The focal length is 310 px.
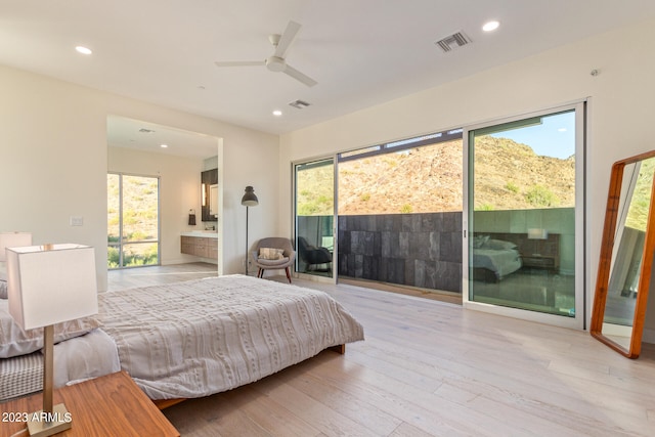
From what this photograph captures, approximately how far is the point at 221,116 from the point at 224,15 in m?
2.62

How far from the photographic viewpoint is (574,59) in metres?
3.09

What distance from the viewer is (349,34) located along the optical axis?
2.93 m

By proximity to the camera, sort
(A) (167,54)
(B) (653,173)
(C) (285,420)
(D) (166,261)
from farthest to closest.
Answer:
(D) (166,261) → (A) (167,54) → (B) (653,173) → (C) (285,420)

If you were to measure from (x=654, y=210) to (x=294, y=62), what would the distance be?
3.57 meters

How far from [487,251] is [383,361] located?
2127 millimetres

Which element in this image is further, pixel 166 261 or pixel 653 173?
pixel 166 261

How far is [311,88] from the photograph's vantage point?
4.11 m

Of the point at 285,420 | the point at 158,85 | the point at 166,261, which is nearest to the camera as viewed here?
the point at 285,420

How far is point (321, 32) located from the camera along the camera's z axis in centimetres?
290

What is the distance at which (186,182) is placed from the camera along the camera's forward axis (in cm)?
804

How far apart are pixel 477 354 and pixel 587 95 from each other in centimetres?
272

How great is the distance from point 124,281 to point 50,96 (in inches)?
125

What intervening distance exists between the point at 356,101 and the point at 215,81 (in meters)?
1.99

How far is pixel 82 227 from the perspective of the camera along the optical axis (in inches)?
159

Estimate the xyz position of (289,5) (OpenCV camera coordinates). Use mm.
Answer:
(-316, -1752, 2533)

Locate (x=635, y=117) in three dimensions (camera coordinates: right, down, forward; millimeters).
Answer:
(2788, -919, 2791)

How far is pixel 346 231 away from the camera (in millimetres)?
6375

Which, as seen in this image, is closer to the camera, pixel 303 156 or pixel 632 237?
pixel 632 237

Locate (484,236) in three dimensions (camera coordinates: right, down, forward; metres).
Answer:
(1.91, 0.22, 3.75)

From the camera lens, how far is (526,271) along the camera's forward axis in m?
3.43

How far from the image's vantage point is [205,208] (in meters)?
8.05

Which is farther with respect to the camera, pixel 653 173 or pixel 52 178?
pixel 52 178
